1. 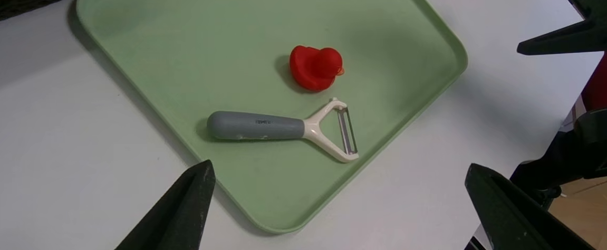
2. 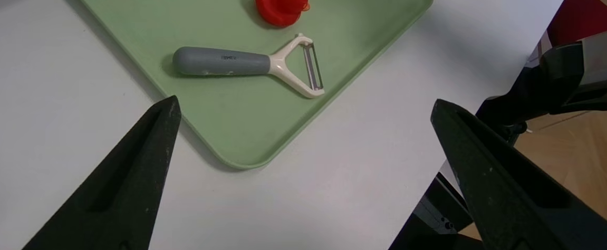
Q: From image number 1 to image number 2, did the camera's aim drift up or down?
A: Down
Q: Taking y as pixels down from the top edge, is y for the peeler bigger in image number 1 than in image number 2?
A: Yes
